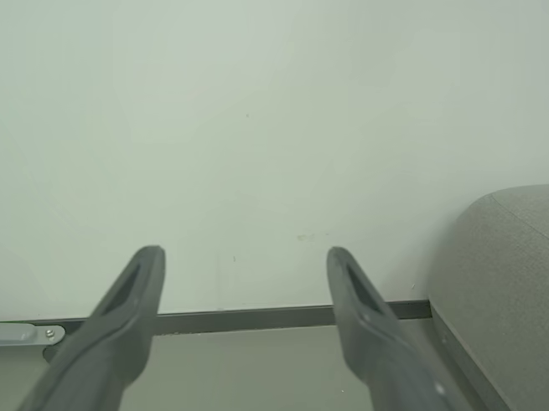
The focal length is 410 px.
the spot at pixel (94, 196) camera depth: 647 millimetres
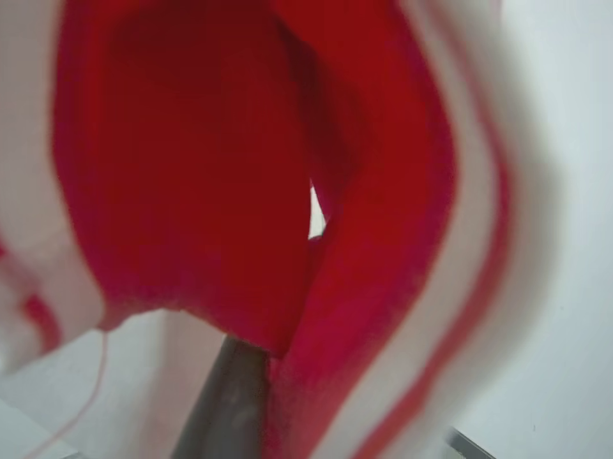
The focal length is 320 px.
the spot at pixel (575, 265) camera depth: 428 millimetres
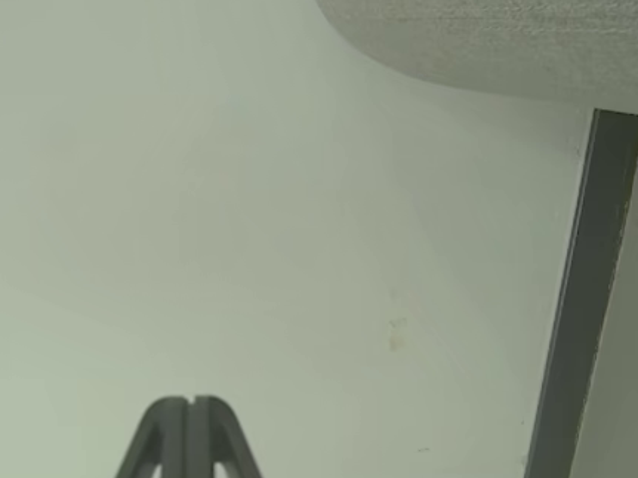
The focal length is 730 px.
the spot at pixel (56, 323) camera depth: 590 millimetres
